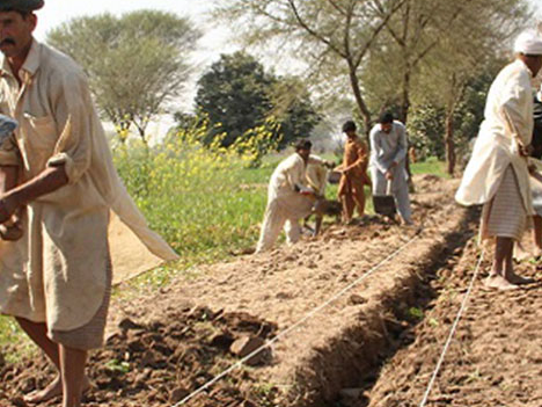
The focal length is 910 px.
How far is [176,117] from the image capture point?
1707 inches

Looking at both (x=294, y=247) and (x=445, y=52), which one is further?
(x=445, y=52)

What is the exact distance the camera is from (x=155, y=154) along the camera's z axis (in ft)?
50.2

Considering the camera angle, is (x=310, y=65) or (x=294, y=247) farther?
(x=310, y=65)

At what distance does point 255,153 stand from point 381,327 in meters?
9.75

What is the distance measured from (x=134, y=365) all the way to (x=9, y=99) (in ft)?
5.68

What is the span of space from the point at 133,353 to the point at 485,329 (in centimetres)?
233

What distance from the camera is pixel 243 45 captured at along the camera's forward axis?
64.2ft

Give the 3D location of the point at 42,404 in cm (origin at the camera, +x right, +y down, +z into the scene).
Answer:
(-100, 88, 400)

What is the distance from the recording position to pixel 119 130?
616 inches

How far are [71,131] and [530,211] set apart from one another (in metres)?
4.37

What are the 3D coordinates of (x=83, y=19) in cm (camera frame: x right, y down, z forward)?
(-1029, -1013, 4993)

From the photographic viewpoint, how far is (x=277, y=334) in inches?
232

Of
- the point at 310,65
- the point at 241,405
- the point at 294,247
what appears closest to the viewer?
the point at 241,405

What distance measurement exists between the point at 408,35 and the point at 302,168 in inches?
418

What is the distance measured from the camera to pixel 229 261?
34.9ft

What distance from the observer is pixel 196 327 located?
18.3 feet

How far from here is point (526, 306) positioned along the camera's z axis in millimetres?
6382

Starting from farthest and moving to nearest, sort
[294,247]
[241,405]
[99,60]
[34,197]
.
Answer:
[99,60], [294,247], [241,405], [34,197]

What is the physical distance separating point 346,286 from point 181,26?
4398 cm

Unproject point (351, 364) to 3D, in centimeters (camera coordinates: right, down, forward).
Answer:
(53, 105, 594)

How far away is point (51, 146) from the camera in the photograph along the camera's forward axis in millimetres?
3598

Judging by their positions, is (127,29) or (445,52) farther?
(127,29)
